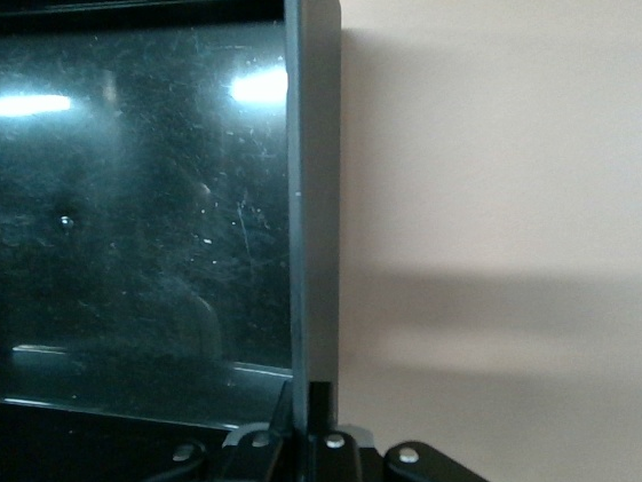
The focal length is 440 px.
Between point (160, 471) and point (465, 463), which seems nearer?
point (160, 471)

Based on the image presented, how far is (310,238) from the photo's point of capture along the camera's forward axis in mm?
129

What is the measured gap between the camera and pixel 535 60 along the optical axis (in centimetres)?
22.7

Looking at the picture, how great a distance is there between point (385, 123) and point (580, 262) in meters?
0.129

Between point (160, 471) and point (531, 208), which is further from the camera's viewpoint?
point (531, 208)

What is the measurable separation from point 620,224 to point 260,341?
0.652ft

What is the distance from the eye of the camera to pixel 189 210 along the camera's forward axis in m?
0.227

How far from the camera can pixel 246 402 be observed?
23.3cm

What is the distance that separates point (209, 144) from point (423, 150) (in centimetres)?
11.2

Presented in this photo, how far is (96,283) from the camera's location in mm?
243

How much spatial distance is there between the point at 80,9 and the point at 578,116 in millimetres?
257

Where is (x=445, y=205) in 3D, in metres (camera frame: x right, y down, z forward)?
(0.068, -0.019, 0.239)

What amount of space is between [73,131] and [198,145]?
69 mm

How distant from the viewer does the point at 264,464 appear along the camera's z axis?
107mm

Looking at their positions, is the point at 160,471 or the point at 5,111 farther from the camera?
the point at 5,111

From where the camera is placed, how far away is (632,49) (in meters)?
0.219

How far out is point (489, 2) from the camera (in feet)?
0.749

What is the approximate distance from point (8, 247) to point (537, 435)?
313 millimetres

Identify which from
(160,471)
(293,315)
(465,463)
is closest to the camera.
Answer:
(160,471)

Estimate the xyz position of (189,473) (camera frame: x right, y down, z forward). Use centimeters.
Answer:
(-3.1, 5.6, 10.6)

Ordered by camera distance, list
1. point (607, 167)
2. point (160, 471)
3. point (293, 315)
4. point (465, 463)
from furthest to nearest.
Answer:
point (465, 463), point (607, 167), point (293, 315), point (160, 471)

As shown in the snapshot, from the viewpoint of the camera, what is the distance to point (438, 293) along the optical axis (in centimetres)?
24.3

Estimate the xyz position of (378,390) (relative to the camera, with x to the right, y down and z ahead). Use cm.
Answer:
(3.3, 8.6, 25.1)
